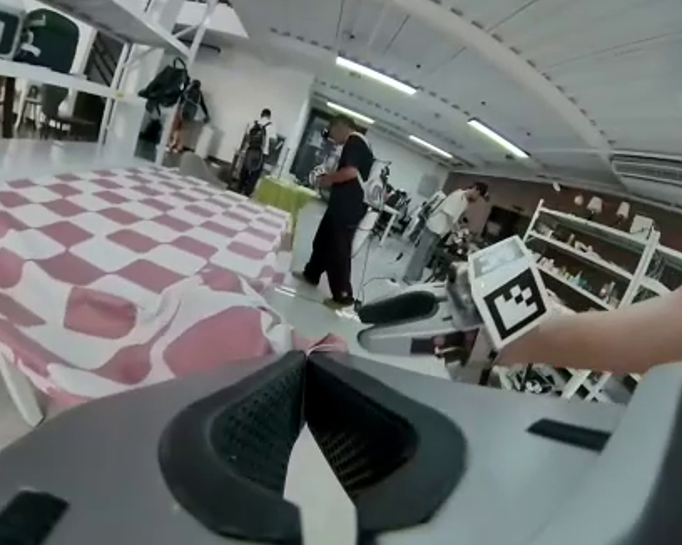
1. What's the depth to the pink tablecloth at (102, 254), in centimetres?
Around 27.3 cm.
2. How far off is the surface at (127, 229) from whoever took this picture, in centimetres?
Its depth is about 35.7 cm.
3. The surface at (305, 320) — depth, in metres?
Approximately 1.784 m.
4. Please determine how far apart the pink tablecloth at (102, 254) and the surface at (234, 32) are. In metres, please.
I'd say 4.640 m.
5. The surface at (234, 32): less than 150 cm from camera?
no
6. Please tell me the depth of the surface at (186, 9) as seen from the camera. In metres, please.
The depth is 2.265 m.
